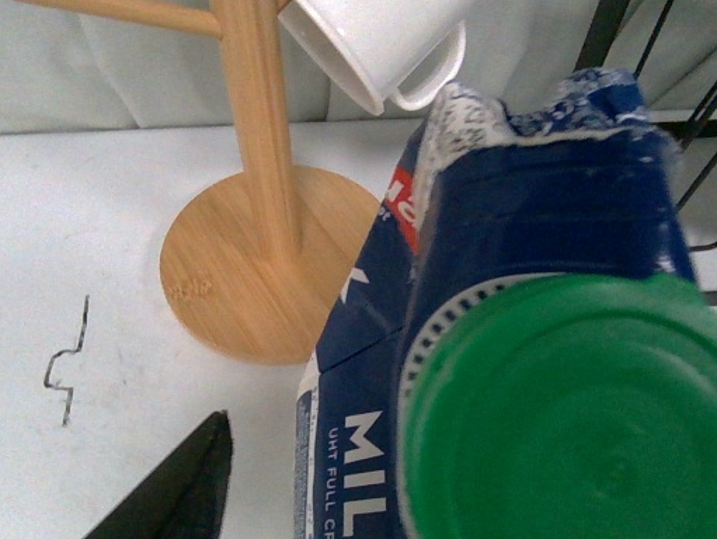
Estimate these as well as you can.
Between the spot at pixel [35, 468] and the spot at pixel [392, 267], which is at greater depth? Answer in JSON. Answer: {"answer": "spot at pixel [35, 468]"}
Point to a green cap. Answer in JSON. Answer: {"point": [594, 445]}
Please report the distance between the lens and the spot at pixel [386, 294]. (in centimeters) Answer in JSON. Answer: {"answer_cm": 12.4}
